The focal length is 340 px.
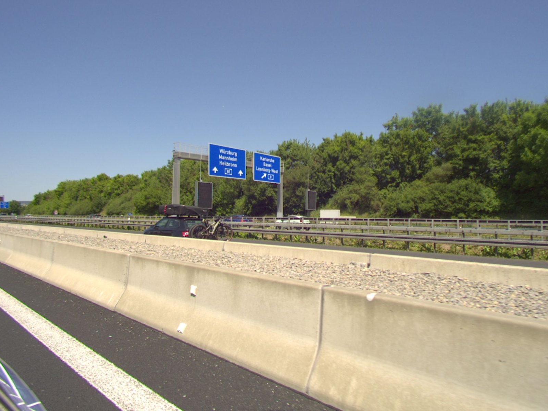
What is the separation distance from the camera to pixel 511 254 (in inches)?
602

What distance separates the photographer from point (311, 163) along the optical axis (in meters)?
50.2

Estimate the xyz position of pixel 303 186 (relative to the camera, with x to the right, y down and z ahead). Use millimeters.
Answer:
(4287, -2695, 49693)

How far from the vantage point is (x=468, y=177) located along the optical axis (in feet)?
121

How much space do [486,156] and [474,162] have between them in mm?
2747

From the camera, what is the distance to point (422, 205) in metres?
37.1

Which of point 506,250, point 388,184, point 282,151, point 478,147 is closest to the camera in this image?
point 506,250

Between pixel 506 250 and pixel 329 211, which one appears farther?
pixel 329 211

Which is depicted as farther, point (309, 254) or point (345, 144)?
point (345, 144)

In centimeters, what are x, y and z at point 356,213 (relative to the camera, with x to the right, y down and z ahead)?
(1044, 98, 4346)

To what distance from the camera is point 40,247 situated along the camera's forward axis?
26.3 feet

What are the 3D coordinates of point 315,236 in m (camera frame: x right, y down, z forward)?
(2.60, 1.86, 21.35)

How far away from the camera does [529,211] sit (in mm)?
31903

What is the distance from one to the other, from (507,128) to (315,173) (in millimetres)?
22899

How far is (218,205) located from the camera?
39.4ft

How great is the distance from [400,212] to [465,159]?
349 inches

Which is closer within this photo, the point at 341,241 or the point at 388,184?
the point at 341,241

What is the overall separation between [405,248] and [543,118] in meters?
21.5

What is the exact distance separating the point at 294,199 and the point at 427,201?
18.2 metres

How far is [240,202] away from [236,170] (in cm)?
1988

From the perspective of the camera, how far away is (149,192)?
74.4 m

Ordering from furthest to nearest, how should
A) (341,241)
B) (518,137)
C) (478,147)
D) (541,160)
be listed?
(478,147) → (518,137) → (541,160) → (341,241)

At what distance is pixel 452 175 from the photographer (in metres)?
38.8
